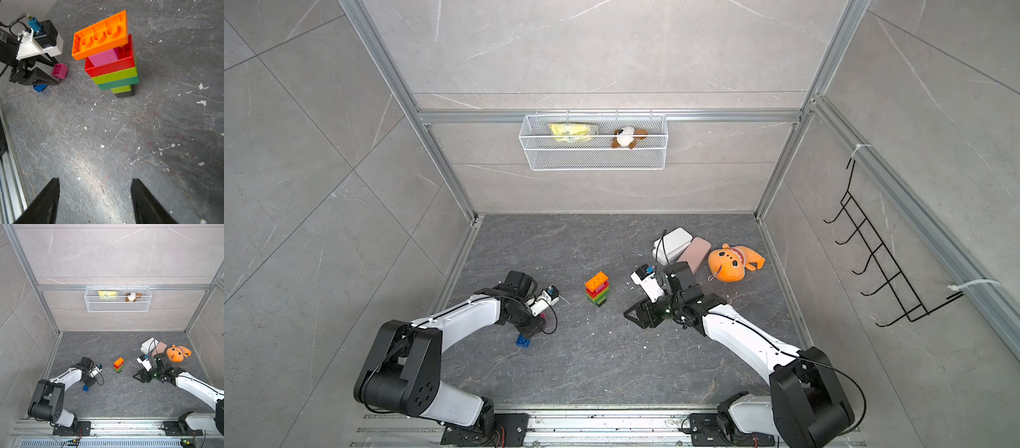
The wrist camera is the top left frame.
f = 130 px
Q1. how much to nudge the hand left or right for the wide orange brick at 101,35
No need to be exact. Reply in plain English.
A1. To line the gripper up with the wide orange brick at 101,35, it needs to move 3 millimeters to the right.

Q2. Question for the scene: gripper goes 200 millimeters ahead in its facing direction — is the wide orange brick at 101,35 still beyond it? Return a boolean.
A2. False

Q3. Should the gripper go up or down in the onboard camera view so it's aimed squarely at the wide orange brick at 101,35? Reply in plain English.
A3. Per the wrist feed, pointing the jaws at the wide orange brick at 101,35 needs a move up.

